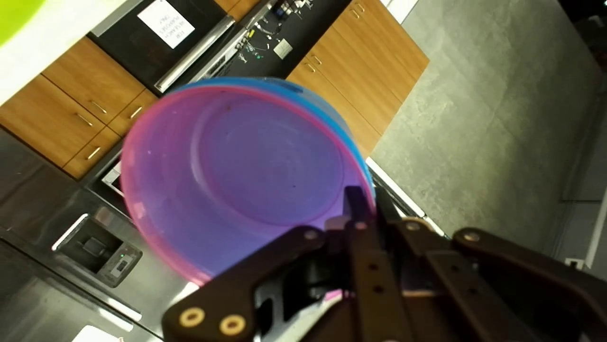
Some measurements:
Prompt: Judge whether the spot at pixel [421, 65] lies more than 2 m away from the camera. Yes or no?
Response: Yes.

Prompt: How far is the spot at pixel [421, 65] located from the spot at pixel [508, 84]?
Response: Looks like 1.5 m.

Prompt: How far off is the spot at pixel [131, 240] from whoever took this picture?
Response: Estimated at 2.1 m.

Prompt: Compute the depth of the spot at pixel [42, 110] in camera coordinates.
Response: 1.6 m, roughly.

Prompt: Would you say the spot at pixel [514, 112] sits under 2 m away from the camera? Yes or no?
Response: No.

